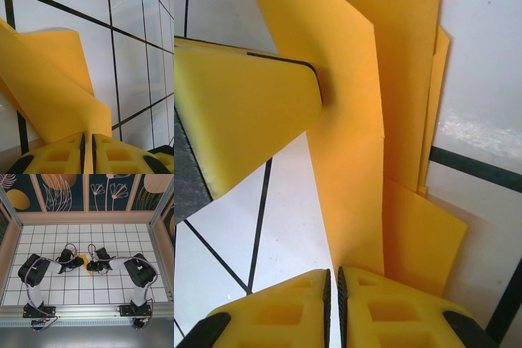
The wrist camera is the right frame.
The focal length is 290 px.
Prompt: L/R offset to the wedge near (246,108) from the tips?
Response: left 2.1 cm

